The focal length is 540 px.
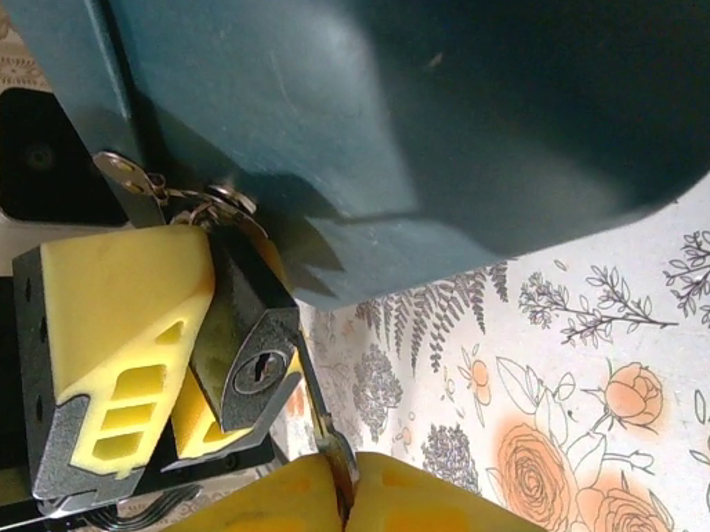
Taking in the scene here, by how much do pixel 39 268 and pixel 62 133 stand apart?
77mm

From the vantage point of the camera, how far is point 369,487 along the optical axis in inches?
3.04

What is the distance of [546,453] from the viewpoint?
0.18 m

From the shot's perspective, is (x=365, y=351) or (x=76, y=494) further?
(x=365, y=351)

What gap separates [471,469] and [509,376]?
0.05 meters

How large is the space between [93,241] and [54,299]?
14mm

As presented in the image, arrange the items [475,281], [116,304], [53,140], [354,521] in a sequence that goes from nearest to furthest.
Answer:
[354,521], [116,304], [53,140], [475,281]

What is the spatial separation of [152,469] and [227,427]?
0.04 metres

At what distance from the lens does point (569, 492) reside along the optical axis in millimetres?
168

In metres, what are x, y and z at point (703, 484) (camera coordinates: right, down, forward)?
(0.082, 0.051, 0.127)

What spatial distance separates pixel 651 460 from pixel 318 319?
0.30 meters

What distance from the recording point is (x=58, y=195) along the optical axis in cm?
16.7

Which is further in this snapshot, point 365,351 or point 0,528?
point 365,351

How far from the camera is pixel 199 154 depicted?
0.305 ft

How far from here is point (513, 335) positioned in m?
0.19

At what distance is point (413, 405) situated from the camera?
0.27m

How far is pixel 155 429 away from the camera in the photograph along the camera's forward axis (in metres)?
0.12

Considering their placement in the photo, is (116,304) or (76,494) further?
(76,494)

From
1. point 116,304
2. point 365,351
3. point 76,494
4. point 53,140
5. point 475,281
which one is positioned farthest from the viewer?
point 365,351

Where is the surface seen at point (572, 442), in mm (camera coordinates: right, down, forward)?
(67, 54, 166)

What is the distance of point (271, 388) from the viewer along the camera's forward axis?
0.392 ft

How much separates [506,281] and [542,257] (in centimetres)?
2.1

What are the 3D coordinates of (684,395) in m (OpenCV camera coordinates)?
(0.080, 0.031, 0.131)
